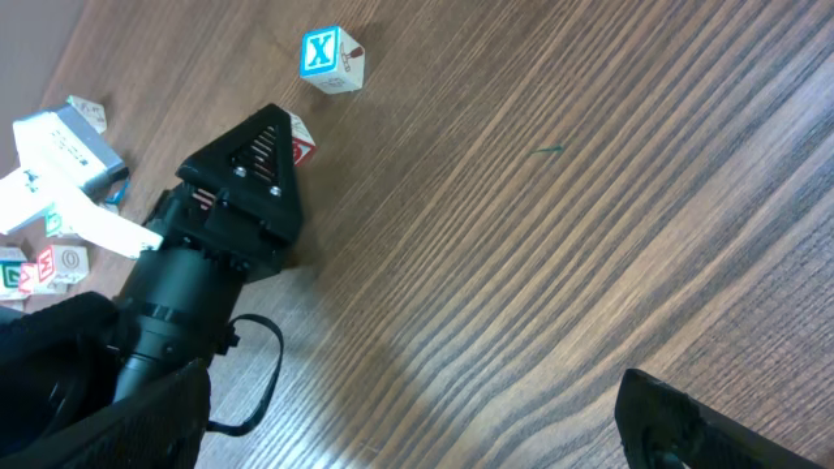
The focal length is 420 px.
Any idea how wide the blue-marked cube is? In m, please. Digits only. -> 0.041
